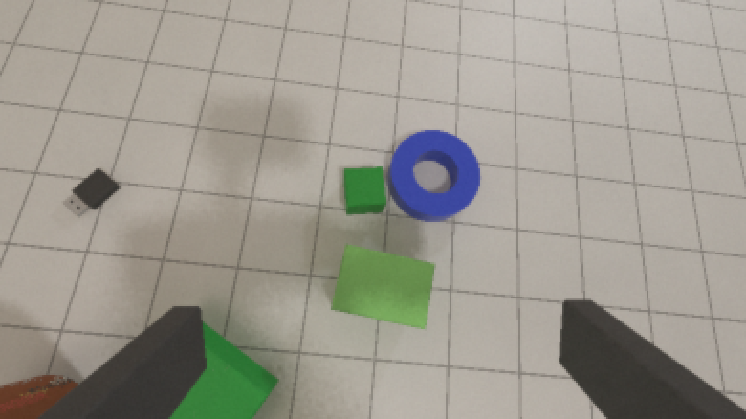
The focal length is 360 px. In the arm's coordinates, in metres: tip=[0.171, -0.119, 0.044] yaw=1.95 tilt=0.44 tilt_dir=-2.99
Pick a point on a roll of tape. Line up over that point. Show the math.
Roll of tape: pixel (448, 159)
Going straight down, the gripper lands at: (357, 315)
Gap right in the image: about 0.066 m
Gap up in the image: about 0.107 m
Image right, in the arm's axes = (cos(yaw), sin(yaw)) = (cos(1.95), sin(1.95)) = (-0.370, 0.929)
Image up, in the arm's axes = (-sin(yaw), cos(yaw)) = (-0.929, -0.370)
Move = gap right * image right + gap up * image up = 0.066 * (-0.370, 0.929) + 0.107 * (-0.929, -0.370) = (-0.124, 0.022) m
New position = tip + move = (0.171, -0.119) + (-0.124, 0.022) = (0.047, -0.097) m
Length of the move = sqrt((-0.124)^2 + 0.022^2) = 0.126 m
Lined up before the move (within 0.02 m)? 0.126 >= 0.02, so no
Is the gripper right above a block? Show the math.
Block: pixel (383, 286)
Going straight down, the gripper lands at: (357, 315)
Gap right in the image: about 0.011 m
Gap up in the image: about 0.017 m
Image right, in the arm's axes = (cos(yaw), sin(yaw)) = (cos(1.95), sin(1.95)) = (-0.370, 0.929)
Image up, in the arm's axes = (-sin(yaw), cos(yaw)) = (-0.929, -0.370)
Move = gap right * image right + gap up * image up = 0.011 * (-0.370, 0.929) + 0.017 * (-0.929, -0.370) = (-0.020, 0.004) m
New position = tip + move = (0.171, -0.119) + (-0.020, 0.004) = (0.151, -0.115) m
Length of the move = sqrt((-0.020)^2 + 0.004^2) = 0.02040 m
Lined up (within 0.02 m)? 0.02040 >= 0.02, so no
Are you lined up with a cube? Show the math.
Cube: pixel (364, 190)
Going straight down, the gripper lands at: (357, 315)
Gap right in the image: about 0.004 m
Gap up in the image: about 0.079 m
Image right, in the arm's axes = (cos(yaw), sin(yaw)) = (cos(1.95), sin(1.95)) = (-0.370, 0.929)
Image up, in the arm's axes = (-sin(yaw), cos(yaw)) = (-0.929, -0.370)
Move = gap right * image right + gap up * image up = 0.004 * (-0.370, 0.929) + 0.079 * (-0.929, -0.370) = (-0.075, -0.026) m
New position = tip + move = (0.171, -0.119) + (-0.075, -0.026) = (0.096, -0.145) m
Length of the move = sqrt((-0.075)^2 + (-0.026)^2) = 0.079 m
Lined up (within 0.02 m)? 0.079 >= 0.02, so no
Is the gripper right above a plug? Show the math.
Plug: pixel (90, 192)
Going straight down, the gripper lands at: (357, 315)
Gap right in the image: about -0.176 m
Gap up in the image: about 0.082 m
Image right, in the arm's axes = (cos(yaw), sin(yaw)) = (cos(1.95), sin(1.95)) = (-0.370, 0.929)
Image up, in the arm's axes = (-sin(yaw), cos(yaw)) = (-0.929, -0.370)
Move = gap right * image right + gap up * image up = -0.176 * (-0.370, 0.929) + 0.082 * (-0.929, -0.370) = (-0.011, -0.194) m
New position = tip + move = (0.171, -0.119) + (-0.011, -0.194) = (0.160, -0.313) m
Length of the move = sqrt((-0.011)^2 + (-0.194)^2) = 0.194 m
Lined up (within 0.02 m)? 0.194 >= 0.02, so no
